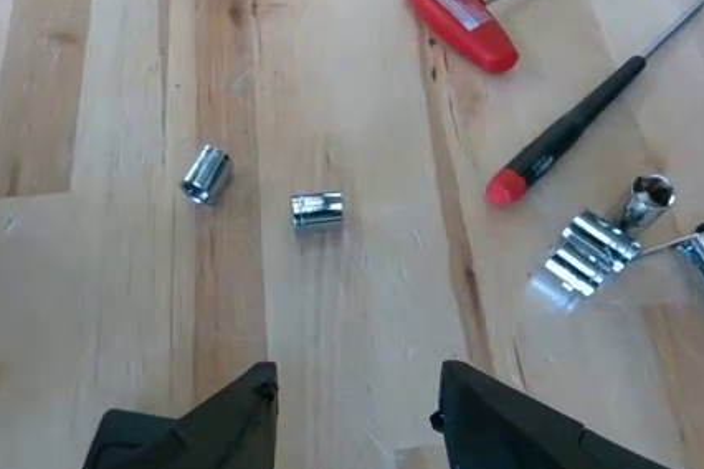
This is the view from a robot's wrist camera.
If the gripper were to line up with the red-handled screwdriver at (536, 159), would it shift left or right? right
Suppose you drive the end effector forward by 6.1 centimeters. Would you still come up short of the red-handled screwdriver at (536, 159)? yes
